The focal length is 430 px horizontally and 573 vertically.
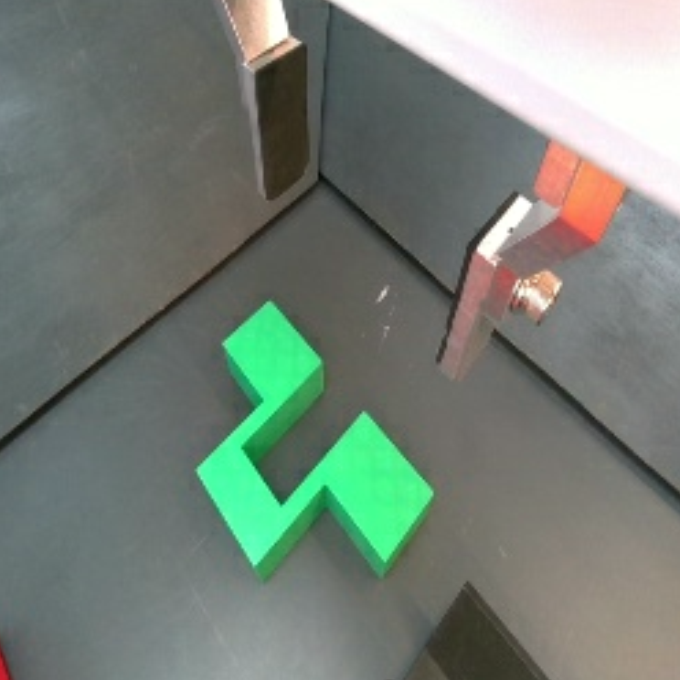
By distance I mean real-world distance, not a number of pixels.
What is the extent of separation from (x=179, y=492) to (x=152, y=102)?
22.8cm

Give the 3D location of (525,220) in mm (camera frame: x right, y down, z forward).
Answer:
(46, -22, 108)

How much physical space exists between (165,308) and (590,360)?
33.5cm

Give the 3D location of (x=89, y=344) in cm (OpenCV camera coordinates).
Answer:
(-19.2, 0.2, 32.4)

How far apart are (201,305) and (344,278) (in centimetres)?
12.3

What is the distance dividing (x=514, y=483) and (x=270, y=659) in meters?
0.180

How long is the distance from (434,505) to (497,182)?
19.7 centimetres

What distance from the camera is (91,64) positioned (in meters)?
0.314

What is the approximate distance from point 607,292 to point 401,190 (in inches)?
6.88

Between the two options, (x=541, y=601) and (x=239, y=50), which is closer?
(x=239, y=50)

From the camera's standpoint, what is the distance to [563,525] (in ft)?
0.927

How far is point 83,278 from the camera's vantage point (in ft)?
1.048

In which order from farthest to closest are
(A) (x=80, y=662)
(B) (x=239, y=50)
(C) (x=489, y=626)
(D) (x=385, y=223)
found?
1. (D) (x=385, y=223)
2. (A) (x=80, y=662)
3. (C) (x=489, y=626)
4. (B) (x=239, y=50)

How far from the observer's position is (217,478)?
26.4cm

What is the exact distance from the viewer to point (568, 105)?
0.063m

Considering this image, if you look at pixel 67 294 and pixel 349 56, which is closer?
pixel 67 294

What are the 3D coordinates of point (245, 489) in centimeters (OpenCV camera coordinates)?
(-5.8, 6.8, 26.1)

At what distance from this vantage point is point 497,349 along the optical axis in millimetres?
345

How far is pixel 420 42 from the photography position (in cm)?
7.6

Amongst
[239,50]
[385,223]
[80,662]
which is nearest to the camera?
[239,50]

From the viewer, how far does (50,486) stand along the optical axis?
0.953ft

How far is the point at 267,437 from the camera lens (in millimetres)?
295

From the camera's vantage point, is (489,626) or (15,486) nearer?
(489,626)
